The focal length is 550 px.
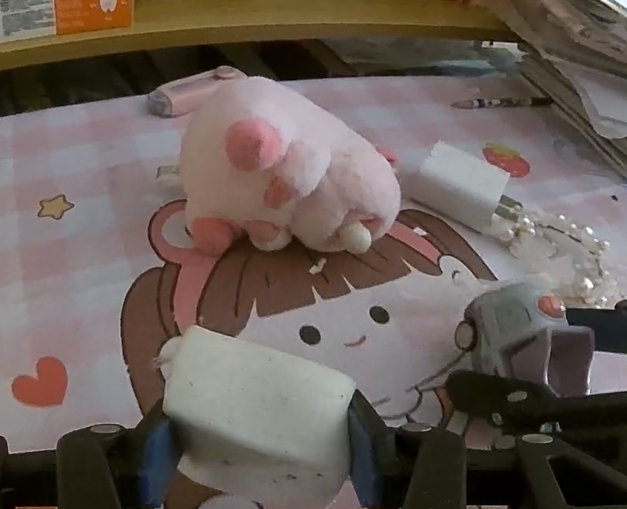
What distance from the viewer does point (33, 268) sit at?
24.6cm

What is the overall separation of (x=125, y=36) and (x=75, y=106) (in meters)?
0.062

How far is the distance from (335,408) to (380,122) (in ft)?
0.974

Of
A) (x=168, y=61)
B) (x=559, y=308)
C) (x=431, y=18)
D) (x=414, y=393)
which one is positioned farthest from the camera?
(x=168, y=61)

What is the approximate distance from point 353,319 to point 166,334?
0.087 m

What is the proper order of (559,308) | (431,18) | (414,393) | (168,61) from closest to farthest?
(559,308)
(414,393)
(431,18)
(168,61)

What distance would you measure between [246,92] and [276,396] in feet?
0.498

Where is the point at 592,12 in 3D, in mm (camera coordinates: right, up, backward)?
(216, 184, -354)

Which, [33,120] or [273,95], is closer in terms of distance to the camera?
[273,95]

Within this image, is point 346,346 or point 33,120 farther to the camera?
point 33,120

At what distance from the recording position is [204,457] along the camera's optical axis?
5.12 inches

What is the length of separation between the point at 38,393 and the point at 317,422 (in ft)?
0.445

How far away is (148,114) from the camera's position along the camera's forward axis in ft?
1.159

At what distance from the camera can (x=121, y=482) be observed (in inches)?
3.54

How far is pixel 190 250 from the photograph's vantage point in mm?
273

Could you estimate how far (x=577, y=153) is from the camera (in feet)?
1.391

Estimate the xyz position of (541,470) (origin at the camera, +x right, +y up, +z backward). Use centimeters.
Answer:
(3.9, -3.6, -8.2)

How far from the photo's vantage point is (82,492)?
73 mm

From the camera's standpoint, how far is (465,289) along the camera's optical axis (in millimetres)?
288

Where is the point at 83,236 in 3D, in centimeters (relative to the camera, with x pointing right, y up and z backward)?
(-11.8, 1.0, -26.7)

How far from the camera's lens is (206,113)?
243mm

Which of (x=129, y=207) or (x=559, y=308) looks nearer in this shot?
(x=559, y=308)

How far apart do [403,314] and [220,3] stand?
301mm
